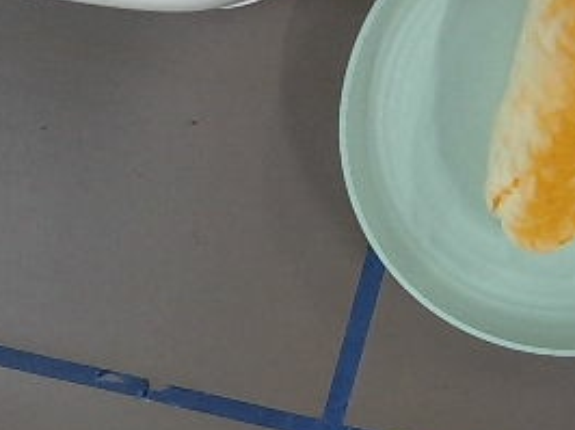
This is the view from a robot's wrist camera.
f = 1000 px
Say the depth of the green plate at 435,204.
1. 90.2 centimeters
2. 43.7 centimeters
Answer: 2.
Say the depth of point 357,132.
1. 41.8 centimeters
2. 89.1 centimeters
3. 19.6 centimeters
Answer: 1.
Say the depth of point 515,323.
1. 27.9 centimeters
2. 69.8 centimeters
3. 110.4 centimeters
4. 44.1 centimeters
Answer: 4.
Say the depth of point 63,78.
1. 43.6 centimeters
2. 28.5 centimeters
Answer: 1.
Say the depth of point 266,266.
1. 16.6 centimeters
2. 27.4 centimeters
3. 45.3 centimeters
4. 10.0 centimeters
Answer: 3.
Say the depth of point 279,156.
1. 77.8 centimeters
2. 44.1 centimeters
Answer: 2.
